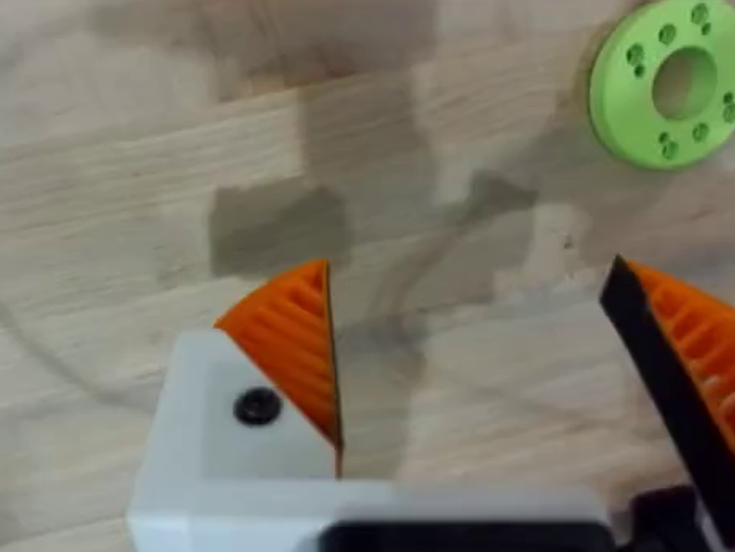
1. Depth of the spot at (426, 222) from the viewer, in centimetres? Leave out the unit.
33.9
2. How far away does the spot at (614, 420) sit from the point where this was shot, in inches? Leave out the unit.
16.1
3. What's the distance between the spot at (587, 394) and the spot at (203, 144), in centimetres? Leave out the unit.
29.3
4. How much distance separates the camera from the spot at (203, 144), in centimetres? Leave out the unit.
30.3
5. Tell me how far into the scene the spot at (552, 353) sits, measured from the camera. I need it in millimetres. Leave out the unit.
383
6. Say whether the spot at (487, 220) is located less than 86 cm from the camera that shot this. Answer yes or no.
Yes.
